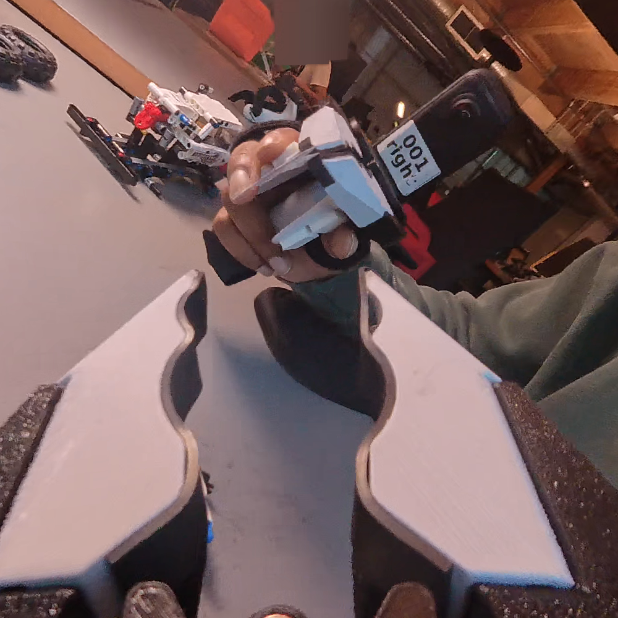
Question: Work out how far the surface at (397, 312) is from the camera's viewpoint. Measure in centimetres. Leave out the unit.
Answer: 11.8

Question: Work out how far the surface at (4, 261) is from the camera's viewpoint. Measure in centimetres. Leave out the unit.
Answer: 26.0

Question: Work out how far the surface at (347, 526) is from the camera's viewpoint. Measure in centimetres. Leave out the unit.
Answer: 29.0

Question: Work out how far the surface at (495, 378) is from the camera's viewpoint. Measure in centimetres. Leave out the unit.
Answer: 9.8

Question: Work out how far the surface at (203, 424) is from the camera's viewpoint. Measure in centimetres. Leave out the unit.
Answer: 27.2

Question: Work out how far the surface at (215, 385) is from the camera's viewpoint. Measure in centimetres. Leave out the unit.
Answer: 30.8

